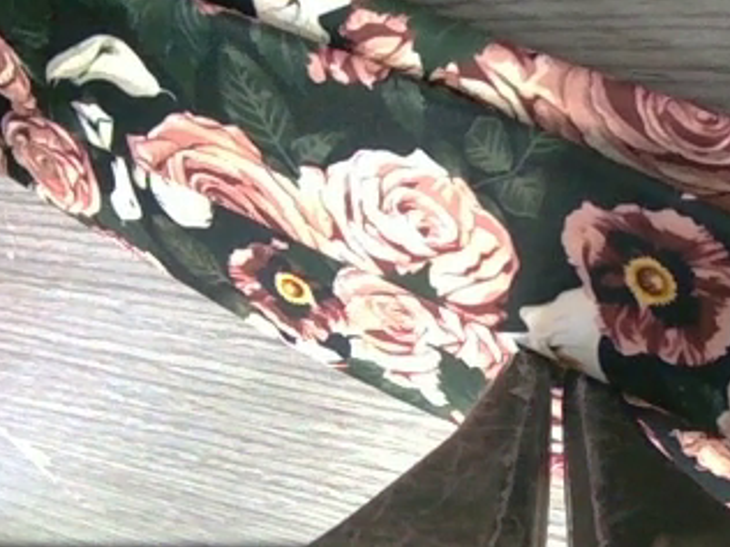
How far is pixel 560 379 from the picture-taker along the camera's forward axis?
136 mm

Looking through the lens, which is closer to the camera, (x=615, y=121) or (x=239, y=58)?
(x=615, y=121)

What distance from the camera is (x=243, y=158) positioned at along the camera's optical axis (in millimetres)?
147

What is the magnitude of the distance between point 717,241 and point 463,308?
0.131 ft

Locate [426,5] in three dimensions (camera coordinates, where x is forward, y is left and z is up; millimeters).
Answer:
(126, -8, 33)

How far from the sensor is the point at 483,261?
131 millimetres

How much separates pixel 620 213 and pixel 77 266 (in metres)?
0.129

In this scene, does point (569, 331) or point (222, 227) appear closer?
point (569, 331)

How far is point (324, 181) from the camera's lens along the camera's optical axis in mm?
140

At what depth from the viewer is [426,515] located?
8.8 centimetres

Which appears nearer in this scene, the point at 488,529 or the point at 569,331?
the point at 488,529

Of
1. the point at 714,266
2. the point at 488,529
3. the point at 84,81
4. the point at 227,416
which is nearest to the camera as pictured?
the point at 488,529

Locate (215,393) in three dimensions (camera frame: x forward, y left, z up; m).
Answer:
(0.212, 0.028, -0.024)

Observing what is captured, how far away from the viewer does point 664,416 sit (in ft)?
0.411

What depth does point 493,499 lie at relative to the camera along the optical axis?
92mm

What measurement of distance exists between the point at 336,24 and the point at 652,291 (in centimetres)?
5.2

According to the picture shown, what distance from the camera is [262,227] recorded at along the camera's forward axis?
15.4 centimetres

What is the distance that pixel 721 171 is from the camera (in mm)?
107

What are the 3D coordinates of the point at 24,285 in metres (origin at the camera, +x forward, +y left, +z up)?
(0.229, 0.070, -0.002)

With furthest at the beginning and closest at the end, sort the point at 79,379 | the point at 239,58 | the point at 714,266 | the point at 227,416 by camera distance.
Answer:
the point at 79,379 > the point at 227,416 > the point at 239,58 > the point at 714,266

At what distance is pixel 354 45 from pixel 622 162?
0.038 m

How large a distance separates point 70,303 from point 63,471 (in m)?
0.073

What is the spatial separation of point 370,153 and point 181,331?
85 mm
